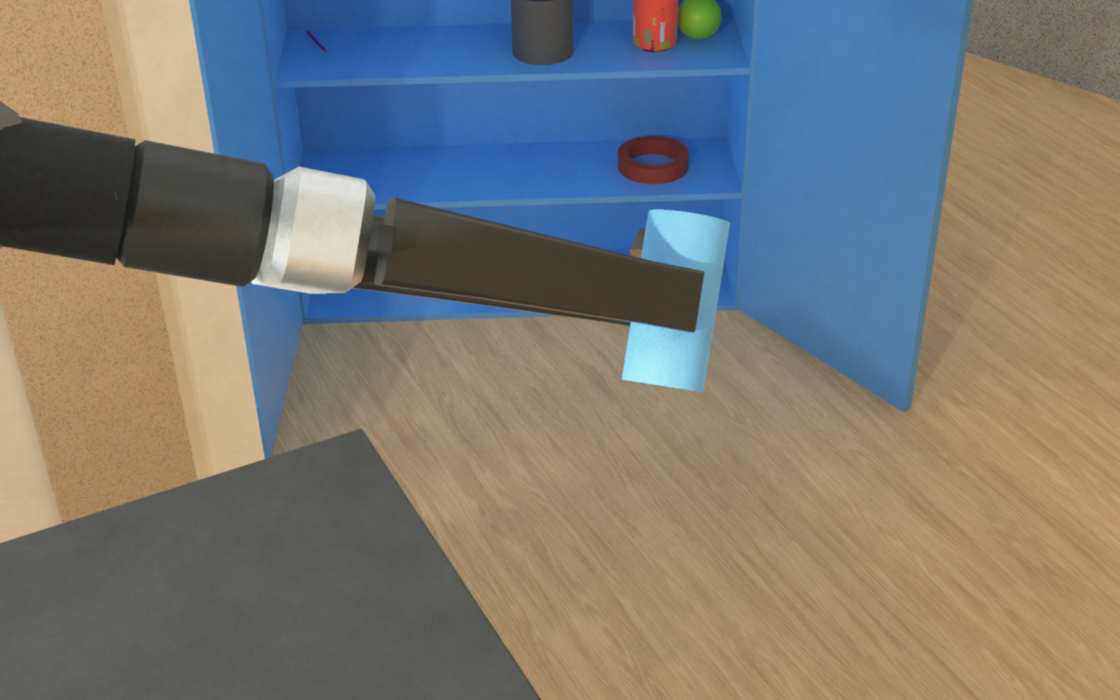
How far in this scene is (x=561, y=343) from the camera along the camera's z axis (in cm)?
220.9

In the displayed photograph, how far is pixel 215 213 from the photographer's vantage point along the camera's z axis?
49.3 cm

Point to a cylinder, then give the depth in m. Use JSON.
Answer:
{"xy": [670, 346], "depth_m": 0.553}

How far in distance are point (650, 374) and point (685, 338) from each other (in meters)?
0.018

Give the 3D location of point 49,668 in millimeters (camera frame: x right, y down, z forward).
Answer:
(-274, 170, 813)

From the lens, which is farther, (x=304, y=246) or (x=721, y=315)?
(x=721, y=315)

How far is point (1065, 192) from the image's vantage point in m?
2.544

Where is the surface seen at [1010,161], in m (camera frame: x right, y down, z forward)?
(0.781, -0.327, 2.632)

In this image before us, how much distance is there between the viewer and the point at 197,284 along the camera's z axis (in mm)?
1483

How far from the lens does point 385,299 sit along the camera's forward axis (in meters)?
2.291

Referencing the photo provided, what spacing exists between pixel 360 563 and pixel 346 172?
1409mm

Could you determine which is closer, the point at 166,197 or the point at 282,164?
the point at 166,197

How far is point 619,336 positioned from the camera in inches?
87.46

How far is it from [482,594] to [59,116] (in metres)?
0.775

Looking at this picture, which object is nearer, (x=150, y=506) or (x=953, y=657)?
(x=150, y=506)

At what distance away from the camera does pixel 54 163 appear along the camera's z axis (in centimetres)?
47.8

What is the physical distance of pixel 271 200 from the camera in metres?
0.503

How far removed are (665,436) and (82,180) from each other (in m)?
1.588
